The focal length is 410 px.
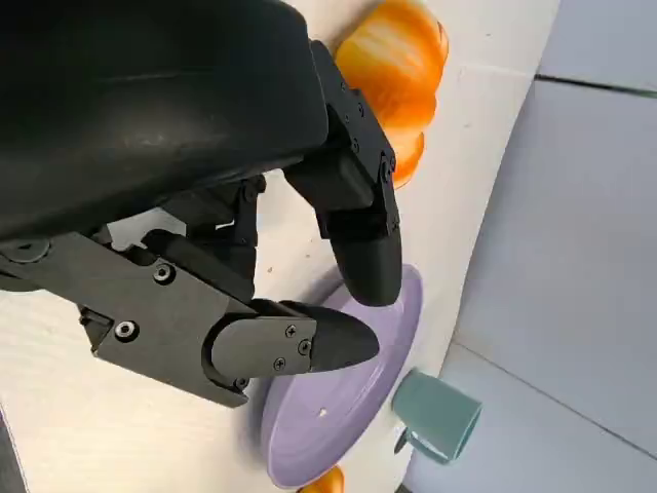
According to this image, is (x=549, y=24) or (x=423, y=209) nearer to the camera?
(x=423, y=209)

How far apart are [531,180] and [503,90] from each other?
0.13 meters

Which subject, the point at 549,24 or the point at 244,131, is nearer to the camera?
the point at 244,131

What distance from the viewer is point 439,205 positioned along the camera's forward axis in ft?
1.31

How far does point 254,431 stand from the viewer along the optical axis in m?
0.28

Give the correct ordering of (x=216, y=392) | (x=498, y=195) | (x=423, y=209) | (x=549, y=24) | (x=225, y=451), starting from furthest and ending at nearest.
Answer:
(x=498, y=195), (x=549, y=24), (x=423, y=209), (x=225, y=451), (x=216, y=392)

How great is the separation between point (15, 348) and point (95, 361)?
0.03m

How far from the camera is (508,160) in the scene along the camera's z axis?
0.51 metres

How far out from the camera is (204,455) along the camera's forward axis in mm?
250

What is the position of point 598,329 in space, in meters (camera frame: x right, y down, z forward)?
(0.320, 0.098, 0.484)

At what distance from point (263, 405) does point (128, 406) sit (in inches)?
4.28

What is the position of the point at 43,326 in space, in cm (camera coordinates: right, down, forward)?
(-10.4, 2.8, 14.3)

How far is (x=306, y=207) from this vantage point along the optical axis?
23.9 cm

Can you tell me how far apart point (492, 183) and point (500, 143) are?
0.186 feet

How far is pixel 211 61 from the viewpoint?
0.209ft

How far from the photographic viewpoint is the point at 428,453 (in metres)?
0.52

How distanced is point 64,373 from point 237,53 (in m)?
0.15

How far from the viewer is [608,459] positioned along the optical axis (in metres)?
0.51

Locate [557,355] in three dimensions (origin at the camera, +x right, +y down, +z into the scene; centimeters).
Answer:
(29.3, 14.2, 52.5)

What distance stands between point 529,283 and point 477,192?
148 mm

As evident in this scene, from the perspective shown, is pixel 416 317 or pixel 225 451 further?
pixel 416 317

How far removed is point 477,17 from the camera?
31.3 cm

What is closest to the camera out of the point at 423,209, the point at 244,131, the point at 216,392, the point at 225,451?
the point at 244,131
